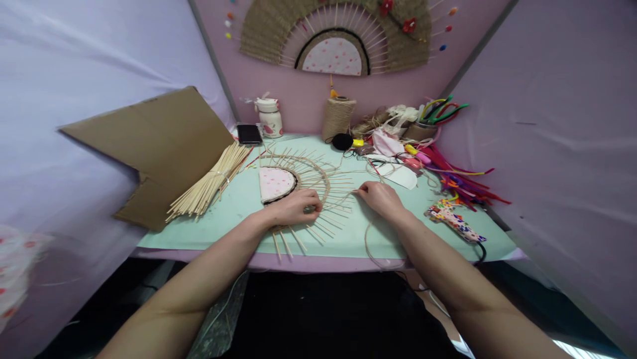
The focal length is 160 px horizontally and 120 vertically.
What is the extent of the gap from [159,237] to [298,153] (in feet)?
1.48

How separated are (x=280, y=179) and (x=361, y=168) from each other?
267 millimetres

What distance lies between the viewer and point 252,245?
282 mm

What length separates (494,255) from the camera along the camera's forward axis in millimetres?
357

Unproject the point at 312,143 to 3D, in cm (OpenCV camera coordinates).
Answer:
(0.6, -18.7, 62.1)

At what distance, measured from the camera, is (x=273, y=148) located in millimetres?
585

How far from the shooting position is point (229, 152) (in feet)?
1.59

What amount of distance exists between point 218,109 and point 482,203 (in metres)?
0.86

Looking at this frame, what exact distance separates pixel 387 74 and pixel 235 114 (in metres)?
0.58

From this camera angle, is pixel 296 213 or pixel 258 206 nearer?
pixel 296 213

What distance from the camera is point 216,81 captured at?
1.682 ft

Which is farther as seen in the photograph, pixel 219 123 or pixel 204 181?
pixel 219 123

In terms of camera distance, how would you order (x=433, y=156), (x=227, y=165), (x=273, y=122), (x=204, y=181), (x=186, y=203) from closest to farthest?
(x=186, y=203)
(x=204, y=181)
(x=227, y=165)
(x=433, y=156)
(x=273, y=122)

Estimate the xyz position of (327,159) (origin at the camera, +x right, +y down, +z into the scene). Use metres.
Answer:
(0.057, -0.088, 0.538)

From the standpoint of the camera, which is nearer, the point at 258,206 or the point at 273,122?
the point at 258,206

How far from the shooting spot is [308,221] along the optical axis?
0.33 meters

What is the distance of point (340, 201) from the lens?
1.298 ft

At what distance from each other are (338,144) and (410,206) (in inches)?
22.34

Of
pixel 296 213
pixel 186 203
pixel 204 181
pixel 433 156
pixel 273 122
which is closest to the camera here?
pixel 296 213

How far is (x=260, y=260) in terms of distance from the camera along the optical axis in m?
0.30

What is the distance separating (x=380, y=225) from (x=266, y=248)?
25.0cm

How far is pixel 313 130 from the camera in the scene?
66.6 cm

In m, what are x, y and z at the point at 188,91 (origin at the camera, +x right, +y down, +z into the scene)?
(-0.294, -0.279, 0.377)
